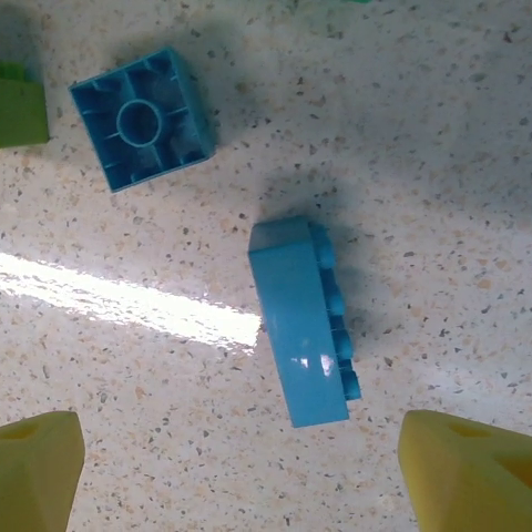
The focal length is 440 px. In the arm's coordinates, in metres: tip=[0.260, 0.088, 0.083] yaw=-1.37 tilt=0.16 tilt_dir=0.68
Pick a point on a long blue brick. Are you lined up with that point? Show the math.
Long blue brick: pixel (304, 320)
Spot straight below the gripper: (253, 300)
Offset right in the image: about 0.017 m
Offset up in the image: about 0.007 m, ignoring height (the point only appears below the landing spot because of the viewpoint)
Image right, in the arm's axes = (cos(yaw), sin(yaw)) = (cos(-1.37), sin(-1.37)) = (0.199, -0.980)
Image up, in the arm's axes = (-sin(yaw), cos(yaw)) = (0.980, 0.199)
Move = offset right * image right + offset up * image up = 0.017 * (0.199, -0.980) + 0.007 * (0.980, 0.199) = (0.010, -0.015) m
Goal = tip + move = (0.260, 0.088) + (0.010, -0.015) = (0.270, 0.073) m
Distance to move = sqrt(0.010^2 + (-0.015)^2) = 0.018 m
Lined up (within 0.02 m)? 0.018 < 0.02, so yes
